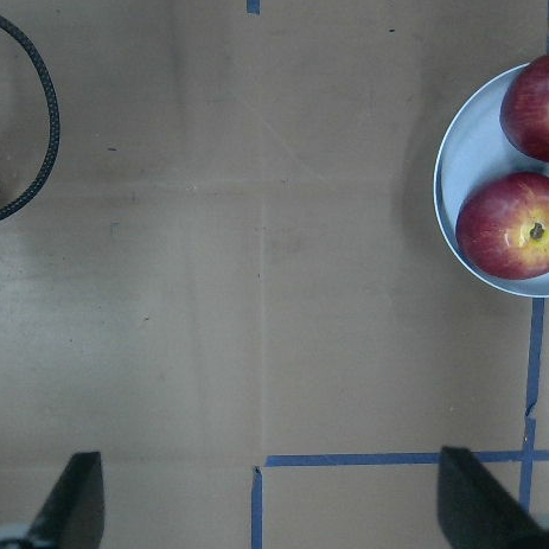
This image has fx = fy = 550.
In my own camera frame, to point at the apple @ (517, 225) I have to go up.
Ignoring sideways offset, the apple @ (517, 225) is ahead of the fingertips along the gripper's axis by 0.231 m.
The apple @ (517, 225) lies to the gripper's right.
